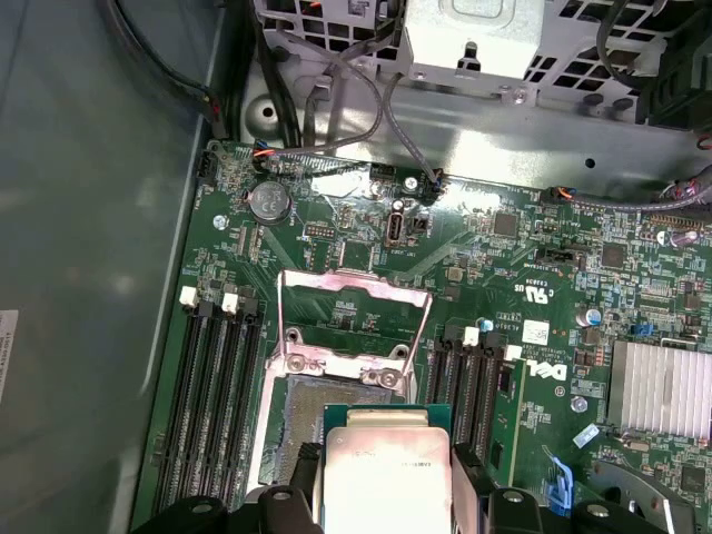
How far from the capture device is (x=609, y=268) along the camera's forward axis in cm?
22.8

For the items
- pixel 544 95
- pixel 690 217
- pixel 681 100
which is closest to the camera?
pixel 681 100

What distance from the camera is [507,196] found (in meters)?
0.232

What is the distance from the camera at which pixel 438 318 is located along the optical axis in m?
0.225

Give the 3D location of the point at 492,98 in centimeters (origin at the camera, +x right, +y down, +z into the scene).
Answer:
(7.9, -10.0, 25.2)

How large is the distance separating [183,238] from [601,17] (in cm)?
21.9

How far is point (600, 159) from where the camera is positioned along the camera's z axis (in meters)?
0.248

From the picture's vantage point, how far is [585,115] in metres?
0.252

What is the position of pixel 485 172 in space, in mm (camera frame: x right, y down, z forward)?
(73, -56, 246)

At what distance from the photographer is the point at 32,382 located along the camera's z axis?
13.4 cm

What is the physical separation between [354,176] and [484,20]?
0.098m

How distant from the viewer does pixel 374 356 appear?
0.211 m

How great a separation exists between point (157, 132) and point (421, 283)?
0.141 meters

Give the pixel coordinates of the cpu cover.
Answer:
[365, 285]

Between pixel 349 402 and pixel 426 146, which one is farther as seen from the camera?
pixel 426 146

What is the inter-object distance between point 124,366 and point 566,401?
8.30 inches

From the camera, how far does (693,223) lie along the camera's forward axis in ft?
0.754

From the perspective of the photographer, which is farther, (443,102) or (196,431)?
(443,102)
